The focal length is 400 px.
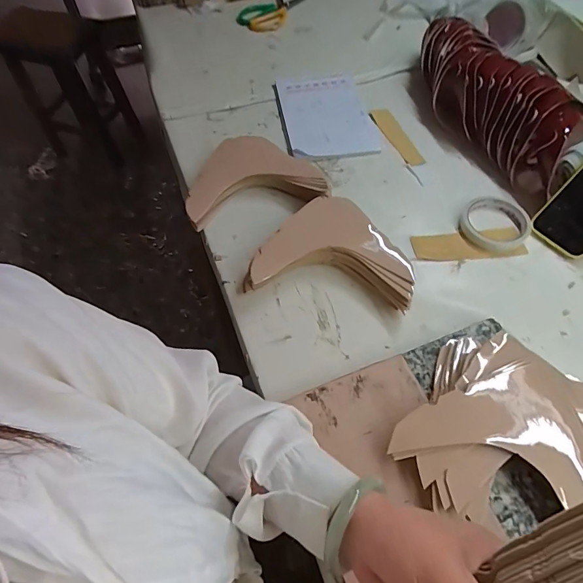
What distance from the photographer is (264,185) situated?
2.051 feet

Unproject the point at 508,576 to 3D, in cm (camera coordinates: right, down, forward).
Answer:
(11.7, 15.4, 21.9)

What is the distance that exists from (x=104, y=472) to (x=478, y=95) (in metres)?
0.671

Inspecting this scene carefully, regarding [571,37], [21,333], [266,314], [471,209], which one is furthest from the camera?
[571,37]

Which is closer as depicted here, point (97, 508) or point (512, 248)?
point (97, 508)

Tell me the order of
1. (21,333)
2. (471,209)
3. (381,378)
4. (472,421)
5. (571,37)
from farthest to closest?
(571,37) > (471,209) > (381,378) > (472,421) > (21,333)

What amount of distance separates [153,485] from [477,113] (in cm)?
64.2

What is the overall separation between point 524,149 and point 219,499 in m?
0.603

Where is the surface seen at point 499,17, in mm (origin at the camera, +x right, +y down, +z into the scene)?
(357, -470, 693)

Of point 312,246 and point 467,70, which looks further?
point 467,70

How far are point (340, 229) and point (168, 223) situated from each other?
1.160m

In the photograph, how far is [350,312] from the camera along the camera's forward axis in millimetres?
520

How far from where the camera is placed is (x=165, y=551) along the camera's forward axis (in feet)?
0.756

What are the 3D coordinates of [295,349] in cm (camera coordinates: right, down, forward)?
(0.4, 7.0, 48.3)

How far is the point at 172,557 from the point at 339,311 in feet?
1.133

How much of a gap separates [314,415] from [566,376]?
0.266 meters

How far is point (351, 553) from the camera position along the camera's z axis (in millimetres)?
265

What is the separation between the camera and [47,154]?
184.7 centimetres

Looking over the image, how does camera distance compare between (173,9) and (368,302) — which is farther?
(173,9)

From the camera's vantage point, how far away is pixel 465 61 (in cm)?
61.4

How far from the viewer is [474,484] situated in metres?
0.359

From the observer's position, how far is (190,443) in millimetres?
331

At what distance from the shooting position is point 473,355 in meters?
0.421
